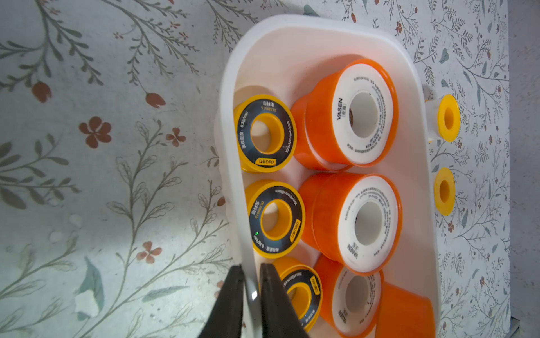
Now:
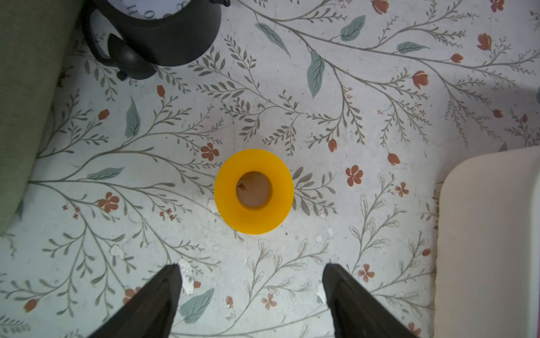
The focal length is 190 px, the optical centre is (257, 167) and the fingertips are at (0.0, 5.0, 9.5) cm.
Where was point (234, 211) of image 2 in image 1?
out of view
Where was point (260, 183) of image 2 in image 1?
out of view
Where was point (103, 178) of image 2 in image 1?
out of view
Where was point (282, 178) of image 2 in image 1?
out of view
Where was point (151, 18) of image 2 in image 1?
out of view
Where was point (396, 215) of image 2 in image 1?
[175, 170]
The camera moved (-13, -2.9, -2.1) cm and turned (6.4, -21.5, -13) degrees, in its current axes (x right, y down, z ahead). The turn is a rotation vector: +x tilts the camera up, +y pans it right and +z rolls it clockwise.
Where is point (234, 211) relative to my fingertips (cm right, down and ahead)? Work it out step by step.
In image 1: out of view, so can't triangulate
Depth ≈ 13.6 cm
Right of the camera ≈ -1.7 cm
Down from the camera ≈ 3.0 cm
From the fingertips = (right, down, depth) − fingertips = (-1.7, 3.0, 13.6) − (0.0, 5.0, 9.5) = (-1.7, -2.0, 4.1) cm
Between the fingers? no
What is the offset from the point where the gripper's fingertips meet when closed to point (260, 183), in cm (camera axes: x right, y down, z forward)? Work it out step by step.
In image 1: out of view, so can't triangulate
Depth ≈ 16.2 cm
Right of the camera = (x − centre x) × depth / focal length = (260 − 257) × 16.2 / 190 = 0.3 cm
Down from the camera = (y − centre y) × depth / focal length = (183 − 167) × 16.2 / 190 = 1.4 cm
From the fingertips = (right, down, depth) − fingertips = (0.3, 1.4, 16.2) − (0.0, 5.0, 9.5) = (0.3, -3.6, 6.7) cm
Between the fingers? no
